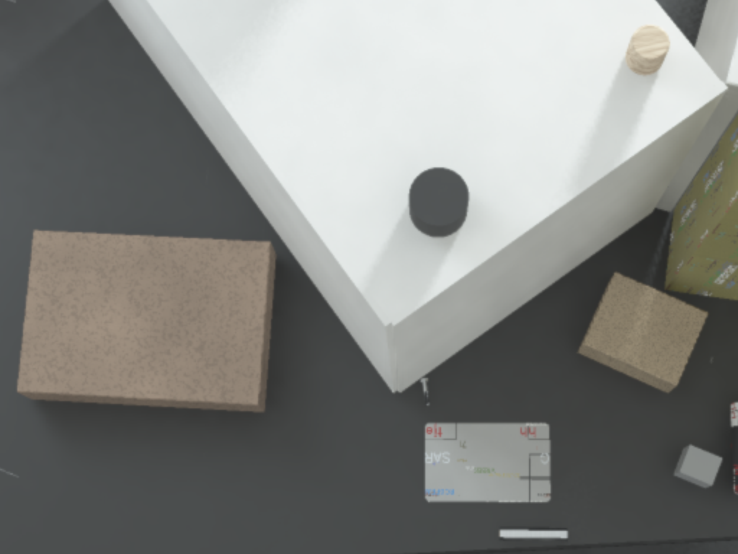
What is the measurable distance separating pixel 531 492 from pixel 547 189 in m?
0.302

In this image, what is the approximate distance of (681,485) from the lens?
1.034m

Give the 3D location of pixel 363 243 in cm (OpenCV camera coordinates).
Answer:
(-0.3, -1.8, 80.2)

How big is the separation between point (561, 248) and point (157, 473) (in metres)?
0.326

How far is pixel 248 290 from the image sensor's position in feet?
3.380

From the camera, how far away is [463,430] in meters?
1.045

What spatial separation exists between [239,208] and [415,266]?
313mm

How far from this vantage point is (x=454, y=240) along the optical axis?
80.0 cm

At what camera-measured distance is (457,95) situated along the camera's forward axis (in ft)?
2.680

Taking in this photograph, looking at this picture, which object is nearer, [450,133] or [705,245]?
[450,133]

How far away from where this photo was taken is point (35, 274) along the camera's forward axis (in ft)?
3.403

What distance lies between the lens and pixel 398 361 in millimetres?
915

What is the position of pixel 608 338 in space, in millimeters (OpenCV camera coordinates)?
(162, 41, 1018)

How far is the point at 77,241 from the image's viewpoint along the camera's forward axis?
1041mm

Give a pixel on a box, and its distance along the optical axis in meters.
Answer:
(643, 332), 1.018 meters

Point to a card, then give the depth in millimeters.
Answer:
[487,462], 1040 millimeters

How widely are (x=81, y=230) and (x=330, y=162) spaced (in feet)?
1.091
